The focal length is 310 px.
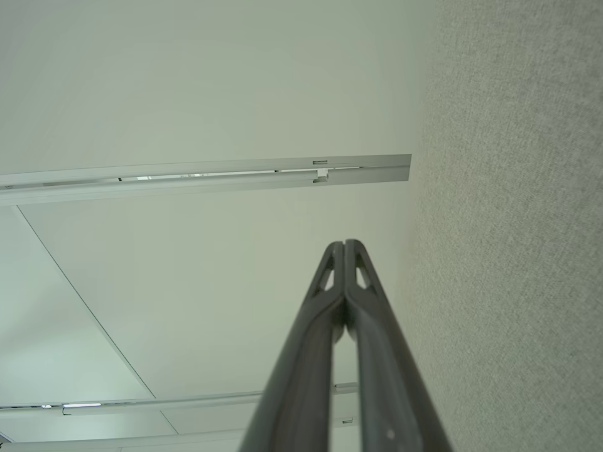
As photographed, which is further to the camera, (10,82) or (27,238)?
(27,238)

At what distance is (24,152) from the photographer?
0.660 meters

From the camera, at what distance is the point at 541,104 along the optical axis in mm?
151

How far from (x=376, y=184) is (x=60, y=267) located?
76.8 centimetres

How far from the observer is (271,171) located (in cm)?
66.6

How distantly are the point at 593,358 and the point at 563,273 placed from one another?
0.136ft

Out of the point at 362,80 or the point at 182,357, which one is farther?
the point at 182,357

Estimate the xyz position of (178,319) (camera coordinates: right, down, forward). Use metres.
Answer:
(-0.326, 0.253, 0.870)

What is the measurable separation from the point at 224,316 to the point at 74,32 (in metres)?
0.683

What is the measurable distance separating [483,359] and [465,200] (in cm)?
12.5

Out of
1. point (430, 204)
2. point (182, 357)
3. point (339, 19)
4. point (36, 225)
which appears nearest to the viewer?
point (430, 204)

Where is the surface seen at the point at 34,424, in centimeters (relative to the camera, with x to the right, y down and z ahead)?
(-93.1, 69.3, 113.0)

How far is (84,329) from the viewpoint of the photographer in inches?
34.83

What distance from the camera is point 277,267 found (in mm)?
783

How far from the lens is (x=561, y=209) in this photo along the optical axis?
0.465ft

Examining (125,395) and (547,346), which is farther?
(125,395)

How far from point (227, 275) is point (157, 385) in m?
0.519

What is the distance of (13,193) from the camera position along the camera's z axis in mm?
680

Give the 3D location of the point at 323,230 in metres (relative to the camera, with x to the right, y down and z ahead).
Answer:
(0.056, 0.010, 0.764)

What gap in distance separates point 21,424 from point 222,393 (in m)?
0.754

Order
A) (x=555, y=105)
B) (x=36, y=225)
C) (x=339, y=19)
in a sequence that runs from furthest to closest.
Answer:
1. (x=36, y=225)
2. (x=339, y=19)
3. (x=555, y=105)

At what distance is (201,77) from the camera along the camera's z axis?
22.80 inches

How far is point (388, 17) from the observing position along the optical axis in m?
0.533
